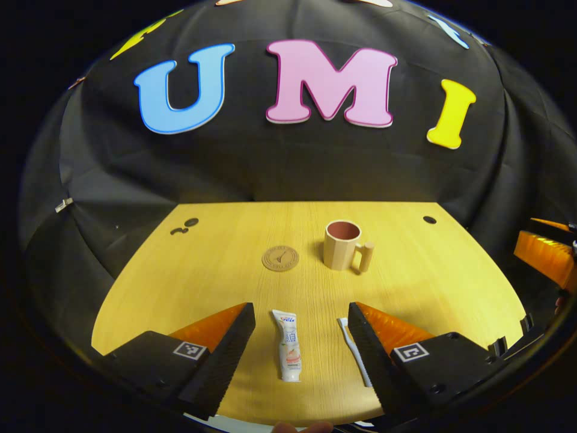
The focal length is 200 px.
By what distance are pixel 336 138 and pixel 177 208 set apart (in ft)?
2.195

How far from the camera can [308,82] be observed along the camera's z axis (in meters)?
0.378

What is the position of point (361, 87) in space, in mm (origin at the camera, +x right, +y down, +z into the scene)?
(185, -397, 379)

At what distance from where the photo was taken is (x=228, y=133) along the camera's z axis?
0.489 meters

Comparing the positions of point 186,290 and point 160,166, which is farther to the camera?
point 160,166

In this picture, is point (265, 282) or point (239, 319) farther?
point (265, 282)

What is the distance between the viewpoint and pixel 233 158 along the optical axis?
1.841 feet

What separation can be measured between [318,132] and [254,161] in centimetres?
22.0

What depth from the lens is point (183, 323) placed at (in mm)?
282

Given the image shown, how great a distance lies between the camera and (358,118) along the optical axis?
0.452 meters

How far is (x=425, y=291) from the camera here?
31.2 centimetres

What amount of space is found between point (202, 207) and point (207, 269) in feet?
1.181

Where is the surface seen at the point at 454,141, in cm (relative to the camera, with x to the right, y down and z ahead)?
(59.1, -32.2, 45.1)

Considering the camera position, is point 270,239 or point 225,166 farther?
point 225,166

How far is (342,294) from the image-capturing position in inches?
13.68

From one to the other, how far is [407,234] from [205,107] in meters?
0.726

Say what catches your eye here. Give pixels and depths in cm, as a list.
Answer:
- round coaster (280, 258): 44.8 cm
- wooden desk (449, 282): 31.4 cm

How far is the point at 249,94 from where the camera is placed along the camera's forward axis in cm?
40.4
